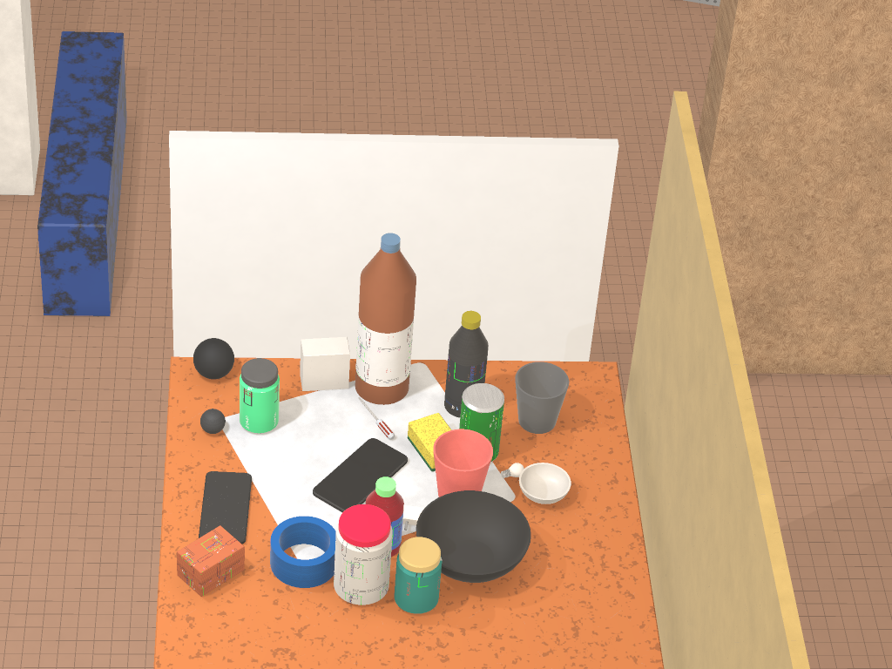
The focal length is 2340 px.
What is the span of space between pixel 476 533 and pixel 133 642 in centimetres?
92.0

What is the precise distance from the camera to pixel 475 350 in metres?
3.679

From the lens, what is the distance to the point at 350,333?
4.224 metres

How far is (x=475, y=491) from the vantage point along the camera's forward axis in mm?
3566

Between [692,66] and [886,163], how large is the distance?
4.056 ft

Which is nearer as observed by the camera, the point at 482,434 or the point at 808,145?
the point at 482,434

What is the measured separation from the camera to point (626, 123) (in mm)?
5475

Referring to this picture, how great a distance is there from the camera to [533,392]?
3.775 m

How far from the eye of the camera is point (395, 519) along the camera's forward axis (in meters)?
3.483

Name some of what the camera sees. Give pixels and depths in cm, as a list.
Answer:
- box (325, 363): 375.8 cm

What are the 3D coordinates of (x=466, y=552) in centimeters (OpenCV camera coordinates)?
(3.1, 33.0, 354.5)

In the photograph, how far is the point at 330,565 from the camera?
11.394 feet

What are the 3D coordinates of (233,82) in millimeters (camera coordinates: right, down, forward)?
(-498, -592, 5499)

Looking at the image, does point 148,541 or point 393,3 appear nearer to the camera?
point 148,541

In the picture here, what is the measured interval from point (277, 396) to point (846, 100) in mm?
1349

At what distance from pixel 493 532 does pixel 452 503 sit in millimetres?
77

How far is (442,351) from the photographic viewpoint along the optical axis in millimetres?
4265

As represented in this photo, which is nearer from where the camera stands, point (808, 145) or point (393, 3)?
point (808, 145)
